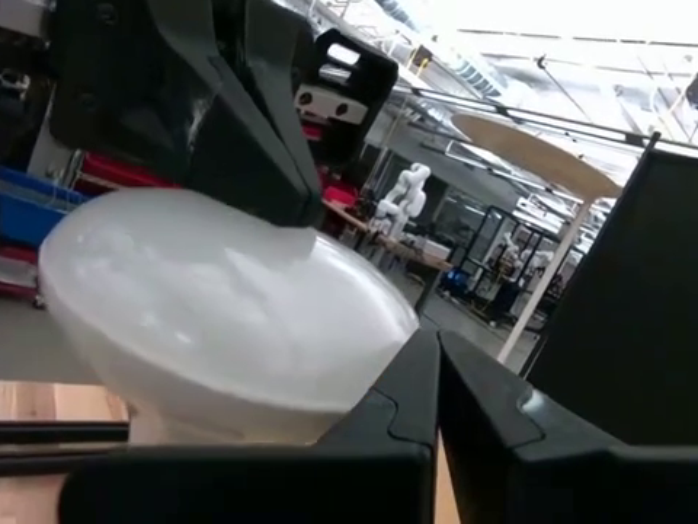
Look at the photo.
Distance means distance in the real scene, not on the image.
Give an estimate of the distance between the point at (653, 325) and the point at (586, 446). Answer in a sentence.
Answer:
They're about 48 in apart.
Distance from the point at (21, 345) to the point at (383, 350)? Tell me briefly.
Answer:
About 94 in, straight-line.
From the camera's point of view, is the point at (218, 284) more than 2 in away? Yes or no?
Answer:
Yes
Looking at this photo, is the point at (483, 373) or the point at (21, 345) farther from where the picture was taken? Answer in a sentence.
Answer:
It's the point at (21, 345).
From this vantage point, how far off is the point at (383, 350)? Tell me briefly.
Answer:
Estimated at 4 in.
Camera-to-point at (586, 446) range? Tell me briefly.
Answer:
Maybe 2 in.
